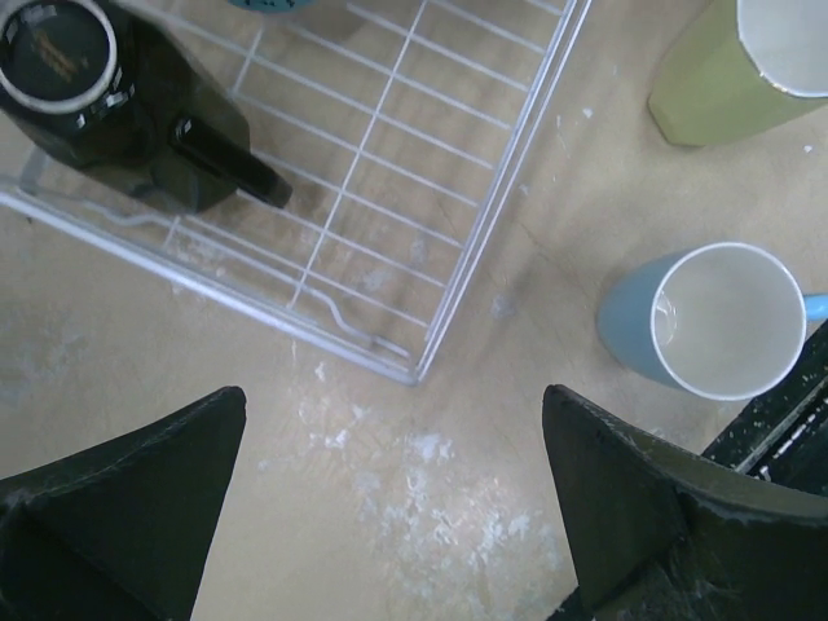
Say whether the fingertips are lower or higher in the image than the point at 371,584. higher
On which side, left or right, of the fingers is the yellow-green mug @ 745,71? right
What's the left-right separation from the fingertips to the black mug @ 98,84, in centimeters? 11.4 centimeters left
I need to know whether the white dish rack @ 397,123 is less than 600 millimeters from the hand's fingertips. yes
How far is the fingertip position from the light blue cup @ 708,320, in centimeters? around 27.9 centimeters
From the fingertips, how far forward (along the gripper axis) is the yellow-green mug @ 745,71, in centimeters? around 17.8 centimeters
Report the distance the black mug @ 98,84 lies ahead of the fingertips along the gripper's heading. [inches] around 4.4 inches
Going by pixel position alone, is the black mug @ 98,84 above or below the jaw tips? above
